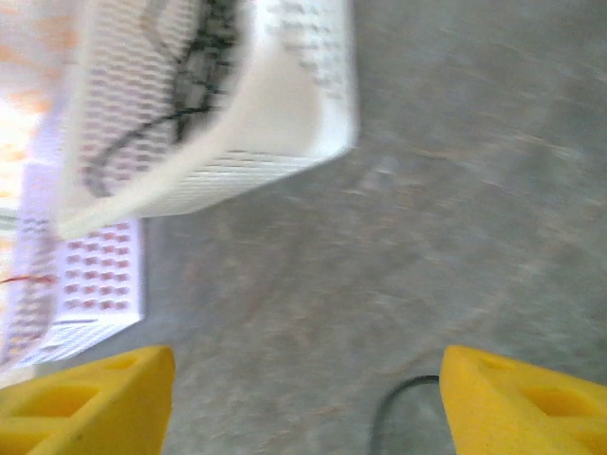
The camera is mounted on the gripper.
tool-frame up/down offset to the white basket at column 283, row 116 (cm; positive means down) = -4.5
lateral correction for the white basket at column 283, row 116 (cm; positive means right) = -1.1
the white basket at column 283, row 116 forward separation from fingertips along the approach axis (cm) = 9.1
